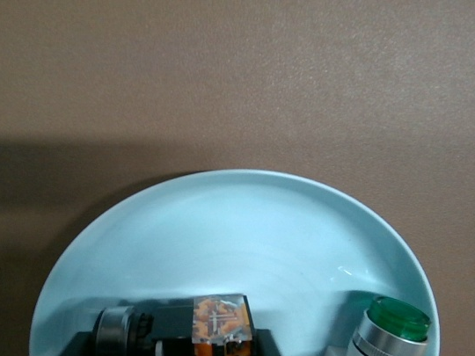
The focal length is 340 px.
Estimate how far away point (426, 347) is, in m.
0.140
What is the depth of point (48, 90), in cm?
13.8
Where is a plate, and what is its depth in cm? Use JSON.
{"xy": [282, 239], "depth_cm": 15.3}
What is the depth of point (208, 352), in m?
0.130
